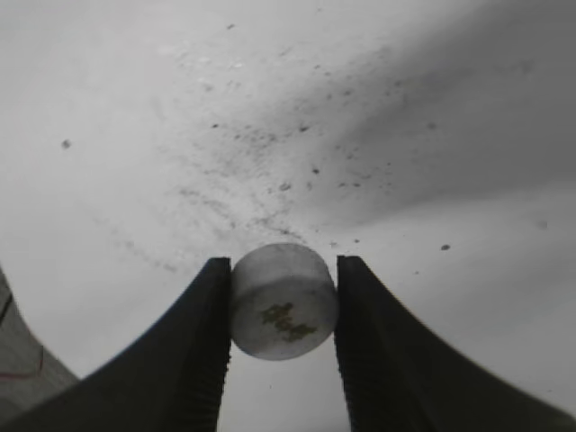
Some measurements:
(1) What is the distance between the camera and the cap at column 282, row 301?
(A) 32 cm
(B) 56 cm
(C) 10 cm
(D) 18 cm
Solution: (C) 10 cm
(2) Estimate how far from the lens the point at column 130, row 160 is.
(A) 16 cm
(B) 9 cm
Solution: (A) 16 cm
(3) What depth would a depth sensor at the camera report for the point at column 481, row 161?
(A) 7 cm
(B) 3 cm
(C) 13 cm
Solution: (C) 13 cm
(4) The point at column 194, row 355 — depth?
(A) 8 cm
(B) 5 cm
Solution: (A) 8 cm
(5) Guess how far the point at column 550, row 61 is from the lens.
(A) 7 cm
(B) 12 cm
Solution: (B) 12 cm
